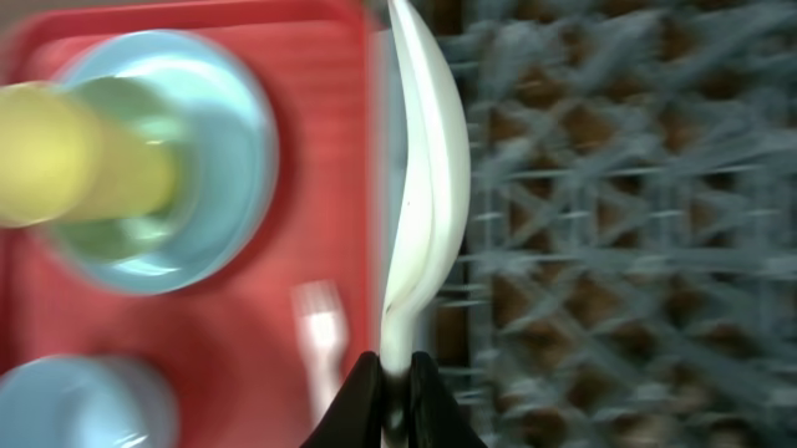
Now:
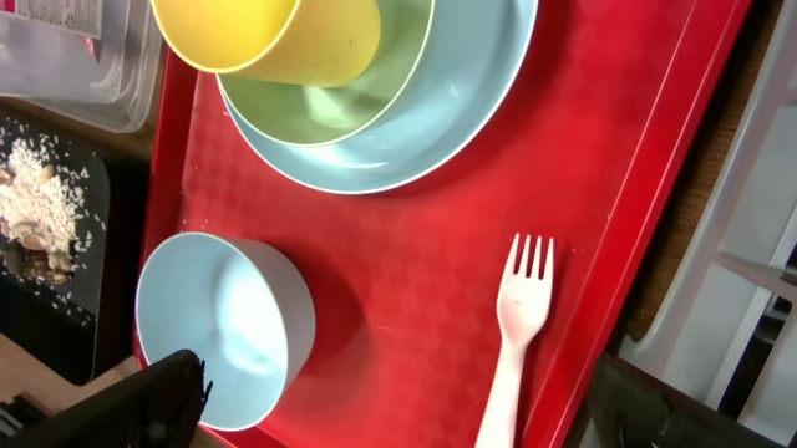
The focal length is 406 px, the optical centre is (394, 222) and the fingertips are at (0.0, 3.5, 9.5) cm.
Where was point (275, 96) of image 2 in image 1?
[99, 230]
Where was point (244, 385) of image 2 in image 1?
out of view
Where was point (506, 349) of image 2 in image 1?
[317, 371]
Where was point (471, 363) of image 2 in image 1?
[297, 396]
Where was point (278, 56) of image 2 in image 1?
[83, 204]
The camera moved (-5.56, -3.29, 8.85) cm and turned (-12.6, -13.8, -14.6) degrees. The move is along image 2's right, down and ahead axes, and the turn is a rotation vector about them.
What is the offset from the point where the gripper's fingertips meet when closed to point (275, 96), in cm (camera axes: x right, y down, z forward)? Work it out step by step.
Same point in image 1: (99, 230)
Lens distortion: small, but the parallax is too slight for a reliable depth
Depth by eye ≈ 21.6 cm
Right of the camera = (x - centre x) · depth / focal length = (275 - 394) · 21.6 / 406 = -6.3 cm
Down from the camera = (y - centre y) · depth / focal length = (96 - 222) · 21.6 / 406 = -6.7 cm
Offset = (right, down, depth) - fingertips = (-6.3, -6.7, 21.6) - (0.0, 3.5, 9.5) = (-6.3, -10.2, 12.1) cm
Between the fingers? no
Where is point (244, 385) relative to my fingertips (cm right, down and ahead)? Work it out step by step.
Same point in image 1: out of view, so can't triangulate
Depth by eye ≈ 27.0 cm
Right of the camera = (x - centre x) · depth / focal length = (244 - 394) · 27.0 / 406 = -10.0 cm
Down from the camera = (y - centre y) · depth / focal length = (385 - 222) · 27.0 / 406 = 10.8 cm
Offset = (right, down, depth) - fingertips = (-10.0, 10.8, 27.0) - (0.0, 3.5, 9.5) = (-10.0, 7.3, 17.5) cm
Between the fingers? no
